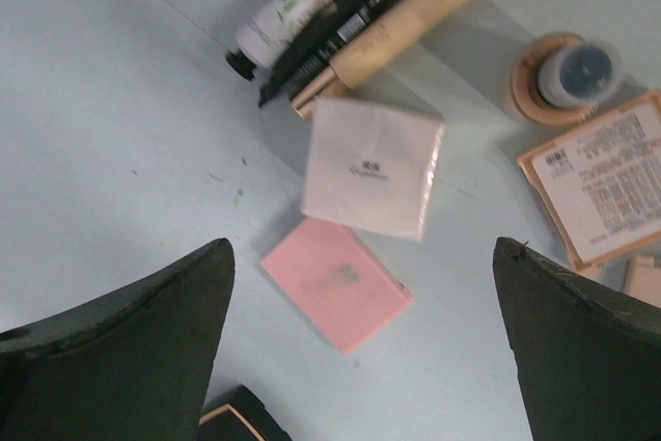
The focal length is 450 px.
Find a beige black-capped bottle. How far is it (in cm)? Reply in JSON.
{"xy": [560, 76], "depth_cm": 13.3}
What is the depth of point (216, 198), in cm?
26.6
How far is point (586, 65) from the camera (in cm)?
13.2
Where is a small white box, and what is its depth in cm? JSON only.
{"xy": [374, 167], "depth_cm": 19.6}
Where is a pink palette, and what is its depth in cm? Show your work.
Position in the image: (336, 283)
Edges: (290, 231), (380, 328)
Apparent size = sqrt((380 - 290)^2 + (328 - 231)^2) = 132 px
Actual size ≈ 7.4 cm
Distance = focal length * actual size / apparent size = 450 * 7.4 / 132 = 25.2 cm
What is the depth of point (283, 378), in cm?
27.8
